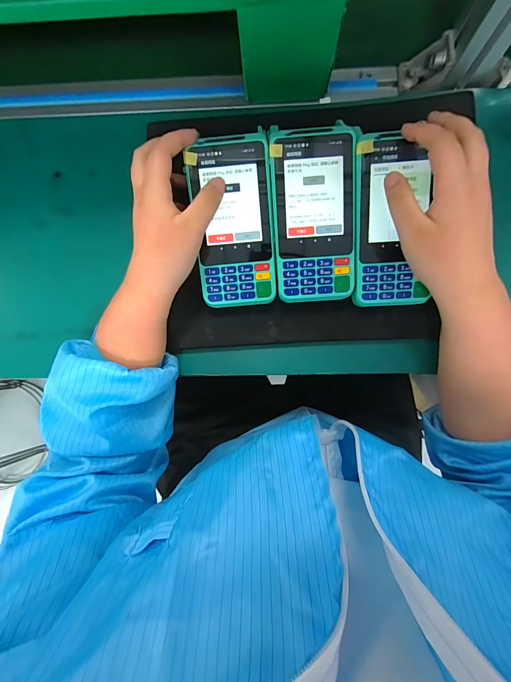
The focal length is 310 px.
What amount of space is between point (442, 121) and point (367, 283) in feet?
0.46

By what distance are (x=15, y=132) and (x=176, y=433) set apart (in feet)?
1.38

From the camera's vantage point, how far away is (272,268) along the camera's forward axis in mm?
293

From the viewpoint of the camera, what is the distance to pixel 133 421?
0.903ft

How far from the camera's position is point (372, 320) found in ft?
1.04

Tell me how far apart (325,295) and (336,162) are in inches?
4.57

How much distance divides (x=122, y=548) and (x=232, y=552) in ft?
0.24

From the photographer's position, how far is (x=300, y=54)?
29.4 centimetres

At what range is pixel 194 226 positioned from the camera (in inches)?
9.95

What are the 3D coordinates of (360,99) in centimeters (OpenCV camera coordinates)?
(11.8, -27.2, 34.7)

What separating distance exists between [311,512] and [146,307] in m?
0.20

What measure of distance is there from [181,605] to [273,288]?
0.786ft

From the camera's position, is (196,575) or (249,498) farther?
(249,498)

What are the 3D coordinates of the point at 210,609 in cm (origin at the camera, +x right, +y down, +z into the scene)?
(-2.3, 13.7, 15.7)

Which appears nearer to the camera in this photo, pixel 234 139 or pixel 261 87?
pixel 234 139

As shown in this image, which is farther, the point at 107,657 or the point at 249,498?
the point at 249,498

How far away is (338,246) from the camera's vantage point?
28.6 centimetres

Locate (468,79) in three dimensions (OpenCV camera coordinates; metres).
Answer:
(0.221, -0.271, 0.319)

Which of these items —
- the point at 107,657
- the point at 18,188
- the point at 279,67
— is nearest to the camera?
the point at 107,657

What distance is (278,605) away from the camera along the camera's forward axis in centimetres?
15.8

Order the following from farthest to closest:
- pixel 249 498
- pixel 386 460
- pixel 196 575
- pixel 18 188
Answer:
pixel 18 188 > pixel 386 460 > pixel 249 498 > pixel 196 575

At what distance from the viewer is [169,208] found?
0.816ft

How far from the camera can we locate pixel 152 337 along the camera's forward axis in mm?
271
